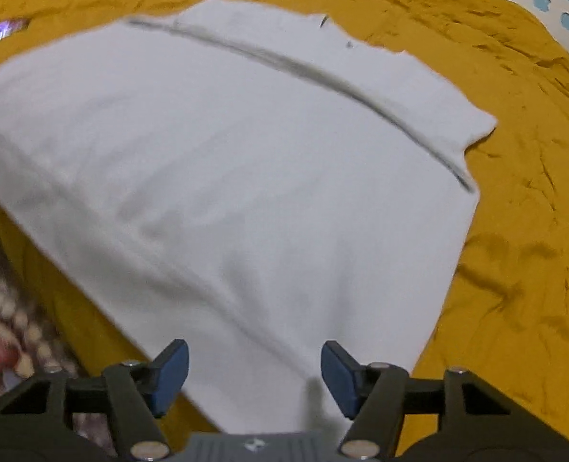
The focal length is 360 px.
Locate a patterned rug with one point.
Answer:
(2, 323)

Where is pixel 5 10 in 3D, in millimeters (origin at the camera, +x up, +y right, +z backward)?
(456, -525, -436)

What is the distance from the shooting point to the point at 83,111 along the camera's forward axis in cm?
25.8

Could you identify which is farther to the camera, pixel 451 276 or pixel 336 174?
pixel 336 174

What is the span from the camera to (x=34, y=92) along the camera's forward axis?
261 millimetres

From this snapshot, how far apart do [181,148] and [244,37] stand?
29.4cm

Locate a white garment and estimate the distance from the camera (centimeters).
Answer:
(212, 156), 25.2 centimeters

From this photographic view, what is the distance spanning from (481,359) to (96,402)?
0.744 ft

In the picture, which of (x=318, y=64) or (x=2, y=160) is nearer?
(x=2, y=160)

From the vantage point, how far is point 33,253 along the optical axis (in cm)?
22.3

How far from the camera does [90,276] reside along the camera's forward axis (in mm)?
196

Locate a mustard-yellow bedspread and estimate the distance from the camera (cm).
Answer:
(547, 227), 34.3 cm

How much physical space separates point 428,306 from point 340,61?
0.392 metres

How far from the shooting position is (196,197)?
222mm

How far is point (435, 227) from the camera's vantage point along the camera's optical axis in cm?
25.8

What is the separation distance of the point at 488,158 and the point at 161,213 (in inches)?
16.18

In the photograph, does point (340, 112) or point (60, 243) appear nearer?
point (60, 243)

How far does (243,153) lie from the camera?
0.858ft

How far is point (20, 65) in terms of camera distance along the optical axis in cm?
28.5

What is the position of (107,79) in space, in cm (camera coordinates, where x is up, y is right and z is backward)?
(15.1, -16.6, -29.4)
